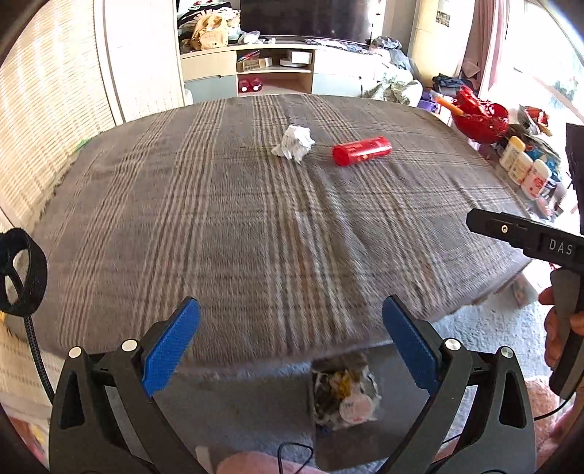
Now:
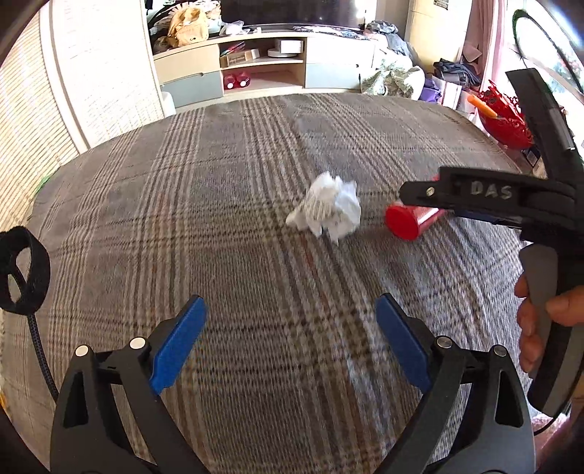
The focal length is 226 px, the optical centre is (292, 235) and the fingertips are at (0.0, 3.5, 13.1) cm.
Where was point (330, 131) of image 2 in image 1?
[311, 116]
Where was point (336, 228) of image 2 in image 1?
[297, 152]
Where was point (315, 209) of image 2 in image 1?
[285, 141]
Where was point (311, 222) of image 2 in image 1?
[283, 148]
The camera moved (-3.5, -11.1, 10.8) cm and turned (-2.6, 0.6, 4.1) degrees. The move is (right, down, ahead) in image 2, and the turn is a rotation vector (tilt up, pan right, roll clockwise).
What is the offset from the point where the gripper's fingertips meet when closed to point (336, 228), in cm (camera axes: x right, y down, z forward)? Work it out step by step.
Match in image 1: (297, 152)
Lens distortion: too large to triangulate
Depth by eye ~ 15.5 cm
Right of the camera = (x - centre x) * depth / focal length = (336 - 292) * 15.5 / 226 = 3.0 cm
Down from the camera = (y - centre y) * depth / focal length = (228 - 235) * 15.5 / 226 = -0.5 cm
Offset = (right, down, depth) - fingertips = (3.0, -0.5, 15.5) - (0.0, 3.5, 13.1) = (3.0, -4.0, 2.4) cm
Between the fingers? no
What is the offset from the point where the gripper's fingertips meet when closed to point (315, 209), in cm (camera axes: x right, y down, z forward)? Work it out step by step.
Match in image 1: (285, 141)
Lens distortion: too large to triangulate
Depth by eye ~ 15.3 cm
Right of the camera = (x - centre x) * depth / focal length = (315 - 292) * 15.3 / 226 = 1.6 cm
Down from the camera = (y - centre y) * depth / focal length = (209 - 235) * 15.3 / 226 = -1.8 cm
Offset = (right, down, depth) - fingertips = (1.6, -1.8, 15.3) - (0.0, 3.5, 13.1) = (1.6, -5.3, 2.2) cm
Between the fingers? no
